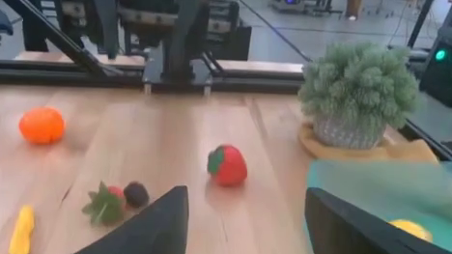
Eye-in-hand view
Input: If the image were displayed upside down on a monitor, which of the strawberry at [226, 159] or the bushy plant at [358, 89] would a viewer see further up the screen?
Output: the strawberry
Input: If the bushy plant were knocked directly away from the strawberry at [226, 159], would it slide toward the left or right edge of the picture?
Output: right
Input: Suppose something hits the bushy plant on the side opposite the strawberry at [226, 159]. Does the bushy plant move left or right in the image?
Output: left
